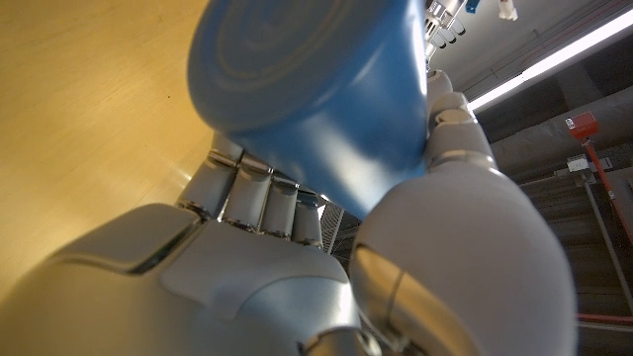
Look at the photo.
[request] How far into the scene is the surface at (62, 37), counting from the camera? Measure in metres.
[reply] 0.144 m
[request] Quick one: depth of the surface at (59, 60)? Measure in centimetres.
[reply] 15.1 cm
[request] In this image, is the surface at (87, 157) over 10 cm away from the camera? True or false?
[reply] true
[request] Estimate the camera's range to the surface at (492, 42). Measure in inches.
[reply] 129.8 in
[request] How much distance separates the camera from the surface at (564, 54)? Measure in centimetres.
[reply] 215.5 cm
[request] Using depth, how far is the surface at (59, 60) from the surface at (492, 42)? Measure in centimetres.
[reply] 466.3 cm
